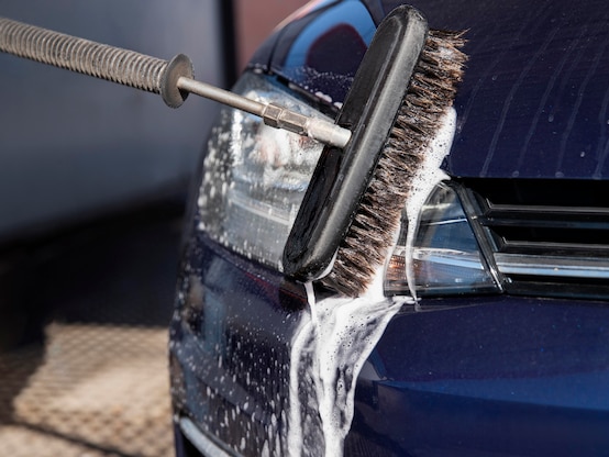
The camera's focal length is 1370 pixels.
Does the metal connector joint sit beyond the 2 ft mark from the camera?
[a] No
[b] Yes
b
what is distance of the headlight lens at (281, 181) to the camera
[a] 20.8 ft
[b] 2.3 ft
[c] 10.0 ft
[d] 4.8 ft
d
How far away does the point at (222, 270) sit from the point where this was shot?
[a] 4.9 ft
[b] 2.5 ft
a
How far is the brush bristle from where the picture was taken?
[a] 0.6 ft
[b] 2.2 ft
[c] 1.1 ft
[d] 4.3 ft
d
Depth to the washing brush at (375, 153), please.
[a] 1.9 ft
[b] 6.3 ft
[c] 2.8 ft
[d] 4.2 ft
d
